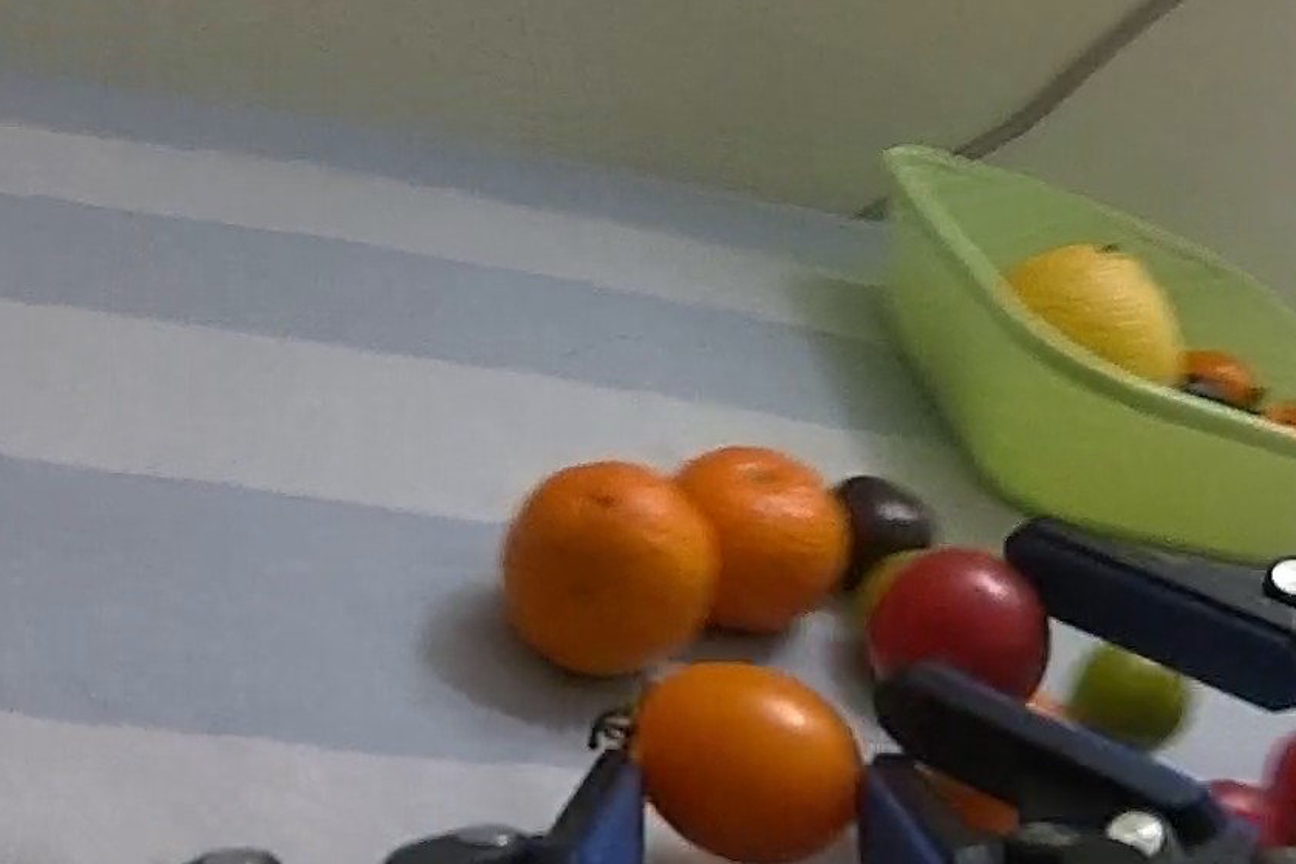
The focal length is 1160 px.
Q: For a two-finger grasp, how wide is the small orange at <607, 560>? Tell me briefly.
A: Close to 3.7 cm.
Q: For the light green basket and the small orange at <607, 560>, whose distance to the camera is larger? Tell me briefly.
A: The light green basket lies farther out.
